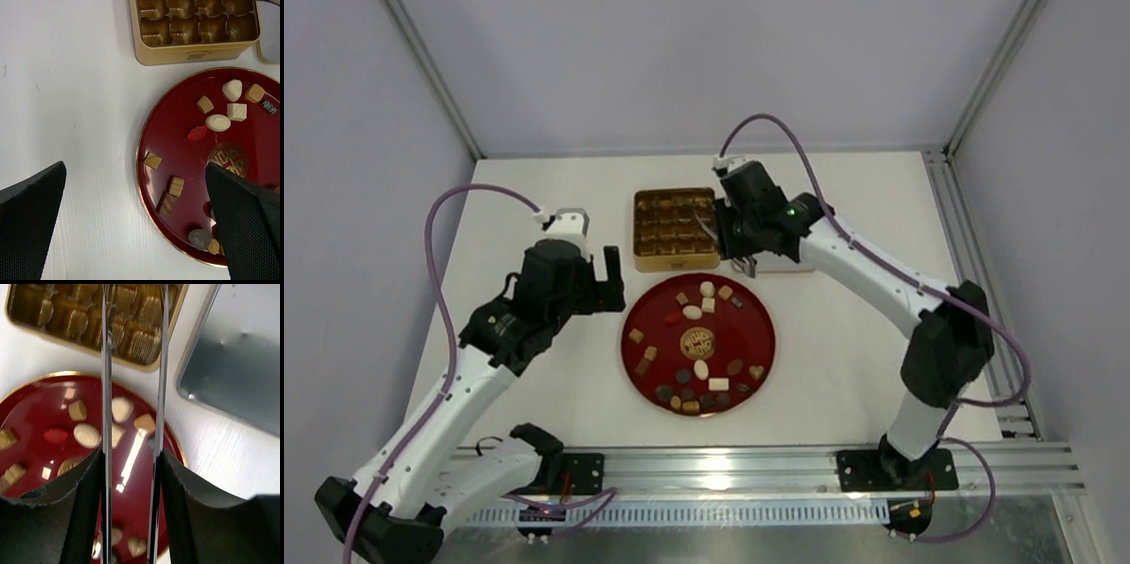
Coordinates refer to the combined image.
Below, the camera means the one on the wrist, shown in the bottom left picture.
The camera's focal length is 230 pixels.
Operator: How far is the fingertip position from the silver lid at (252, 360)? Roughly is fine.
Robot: Estimated at 218 mm.
